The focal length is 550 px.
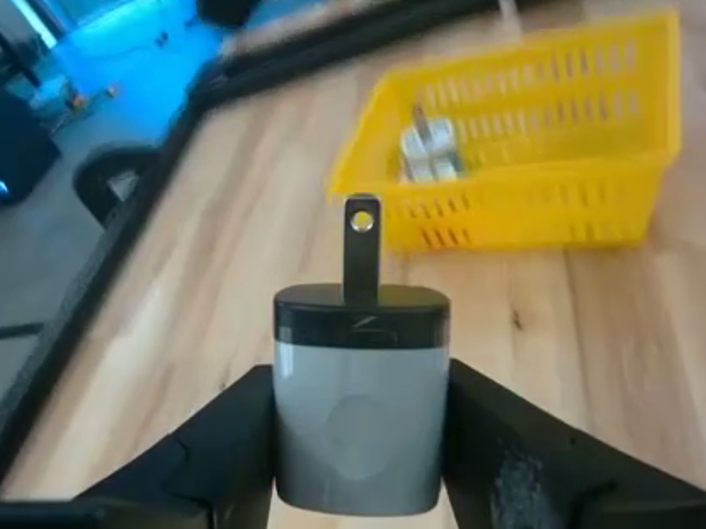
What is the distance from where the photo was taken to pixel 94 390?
1.110 feet

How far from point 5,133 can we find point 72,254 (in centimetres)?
127.8

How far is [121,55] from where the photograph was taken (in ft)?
13.578

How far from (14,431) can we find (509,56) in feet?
1.213

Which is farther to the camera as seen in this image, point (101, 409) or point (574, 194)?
point (101, 409)

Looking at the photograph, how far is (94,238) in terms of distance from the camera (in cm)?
237.6

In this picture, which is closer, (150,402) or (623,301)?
(623,301)

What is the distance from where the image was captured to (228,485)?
6.2 centimetres

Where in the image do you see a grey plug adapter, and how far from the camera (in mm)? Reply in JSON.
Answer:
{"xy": [359, 420], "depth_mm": 82}

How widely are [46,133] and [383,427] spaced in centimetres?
386.5

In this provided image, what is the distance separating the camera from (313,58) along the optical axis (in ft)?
1.746

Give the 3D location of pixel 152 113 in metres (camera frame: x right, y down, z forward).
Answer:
(-1.174, -0.883, 3.160)

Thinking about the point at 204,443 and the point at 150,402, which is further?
the point at 150,402

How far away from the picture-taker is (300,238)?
14.24 inches

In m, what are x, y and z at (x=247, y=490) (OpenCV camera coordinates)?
(-0.014, 0.031, 0.072)

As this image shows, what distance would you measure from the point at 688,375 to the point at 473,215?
4.29 inches

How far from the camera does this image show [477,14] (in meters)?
0.479

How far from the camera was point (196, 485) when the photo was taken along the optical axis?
5.8cm
